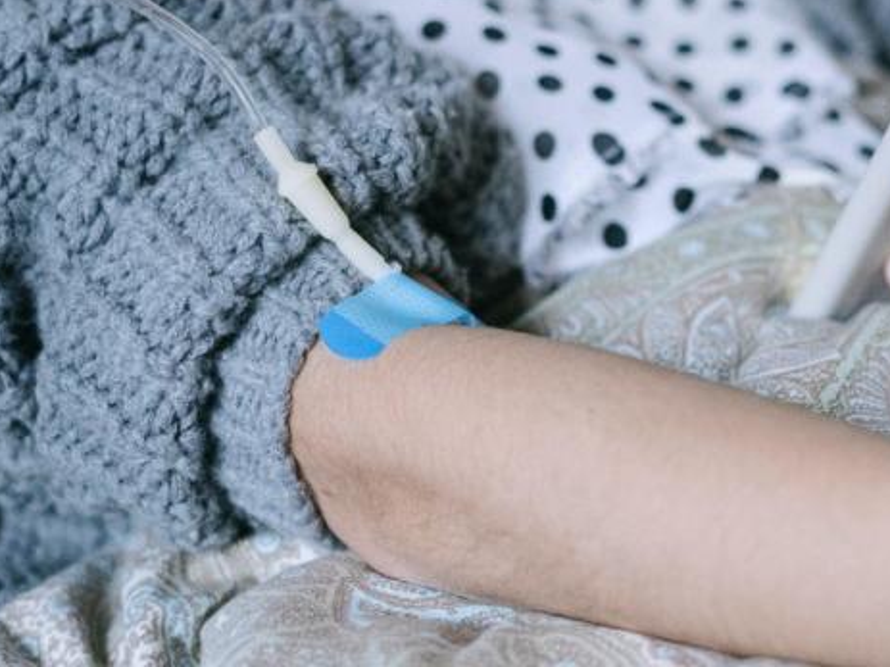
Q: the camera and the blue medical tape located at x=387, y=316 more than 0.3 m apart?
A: yes
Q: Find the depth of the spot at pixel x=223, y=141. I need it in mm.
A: 570 mm
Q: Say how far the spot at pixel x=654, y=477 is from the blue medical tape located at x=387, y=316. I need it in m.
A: 0.093 m
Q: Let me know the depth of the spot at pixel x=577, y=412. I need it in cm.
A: 52.3 cm
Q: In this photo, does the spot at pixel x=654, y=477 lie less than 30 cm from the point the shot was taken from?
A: no
